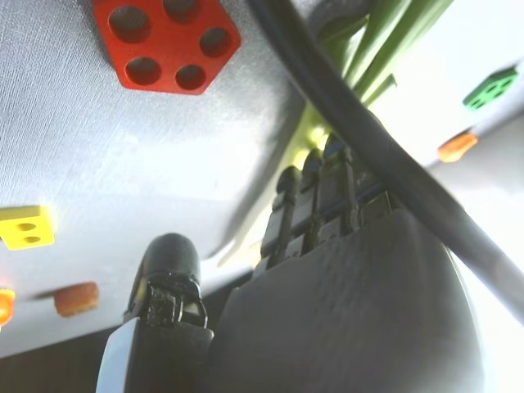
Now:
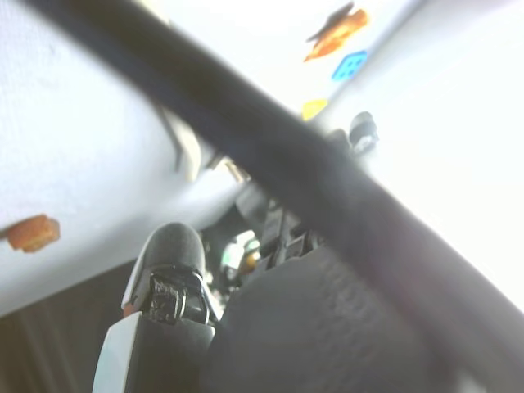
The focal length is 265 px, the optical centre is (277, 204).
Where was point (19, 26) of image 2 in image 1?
[213, 172]
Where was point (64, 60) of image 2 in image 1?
[217, 189]
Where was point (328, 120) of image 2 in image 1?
hidden
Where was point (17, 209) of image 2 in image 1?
[81, 275]
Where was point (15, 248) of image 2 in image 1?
[58, 311]
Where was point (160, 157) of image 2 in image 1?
[209, 247]
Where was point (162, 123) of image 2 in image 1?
[232, 226]
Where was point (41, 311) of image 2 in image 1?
out of view
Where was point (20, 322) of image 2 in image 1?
out of view
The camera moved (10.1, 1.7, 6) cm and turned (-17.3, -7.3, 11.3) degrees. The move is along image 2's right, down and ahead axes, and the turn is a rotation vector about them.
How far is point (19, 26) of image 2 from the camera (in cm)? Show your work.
Same point in image 1: (213, 172)
Lens distortion: too large to triangulate
Depth ≈ 13.3 cm
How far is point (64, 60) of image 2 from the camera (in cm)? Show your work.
Same point in image 1: (217, 189)
Lens distortion: small
Without the rotation = (217, 189) rotated by (17.3, 7.3, -11.3) degrees = (239, 116)
Disparity in x = 239 − 64 = 175 px
Pixels from centre = 239 − 277 = -38 px
Depth = (focal length × move right − pixels from centre × move ahead) / disparity = (265 × 10.1 − (-38) × 6) / 175 = (2676.5 − (-228)) / 175 = 2904.5 / 175 = 16.6 cm
